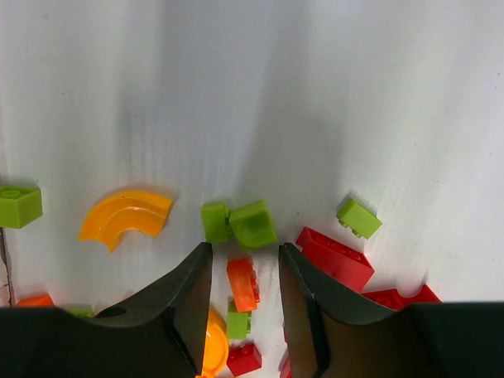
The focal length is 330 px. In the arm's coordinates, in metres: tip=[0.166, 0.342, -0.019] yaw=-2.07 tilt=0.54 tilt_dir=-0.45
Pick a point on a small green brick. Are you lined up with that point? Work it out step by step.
Small green brick: at (8, 206)
Where the gripper would land: (245, 248)
Gap right in the image: about -0.095 m
Gap up in the image: about 0.024 m
Image right, in the arm's axes = (cos(yaw), sin(yaw)) = (cos(-2.07), sin(-2.07)) = (-0.479, -0.878)
Image up, in the arm's axes = (-sin(yaw), cos(yaw)) = (0.878, -0.479)
Move = gap right * image right + gap up * image up = -0.095 * (-0.479, -0.878) + 0.024 * (0.878, -0.479) = (0.067, 0.072) m
Goal = tip + move = (0.166, 0.342) + (0.067, 0.072) = (0.233, 0.414) m
Length of the move = sqrt(0.067^2 + 0.072^2) = 0.098 m
Lined up (within 0.02 m)? 0.098 >= 0.02, so no
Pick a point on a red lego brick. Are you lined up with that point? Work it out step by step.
Red lego brick: at (338, 260)
Where the gripper would land: (245, 248)
Gap right in the image: about 0.040 m
Gap up in the image: about -0.001 m
Image right, in the arm's axes = (cos(yaw), sin(yaw)) = (cos(-2.07), sin(-2.07)) = (-0.479, -0.878)
Image up, in the arm's axes = (-sin(yaw), cos(yaw)) = (0.878, -0.479)
Move = gap right * image right + gap up * image up = 0.040 * (-0.479, -0.878) + (-0.001) * (0.878, -0.479) = (-0.020, -0.035) m
Goal = tip + move = (0.166, 0.342) + (-0.020, -0.035) = (0.146, 0.307) m
Length of the move = sqrt((-0.020)^2 + (-0.035)^2) = 0.040 m
Lined up (within 0.02 m)? 0.040 >= 0.02, so no
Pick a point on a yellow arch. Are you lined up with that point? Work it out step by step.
Yellow arch: at (139, 210)
Where the gripper would land: (245, 248)
Gap right in the image: about -0.045 m
Gap up in the image: about 0.020 m
Image right, in the arm's axes = (cos(yaw), sin(yaw)) = (cos(-2.07), sin(-2.07)) = (-0.479, -0.878)
Image up, in the arm's axes = (-sin(yaw), cos(yaw)) = (0.878, -0.479)
Move = gap right * image right + gap up * image up = -0.045 * (-0.479, -0.878) + 0.020 * (0.878, -0.479) = (0.039, 0.030) m
Goal = tip + move = (0.166, 0.342) + (0.039, 0.030) = (0.205, 0.372) m
Length of the move = sqrt(0.039^2 + 0.030^2) = 0.049 m
Lined up (within 0.02 m)? 0.049 >= 0.02, so no
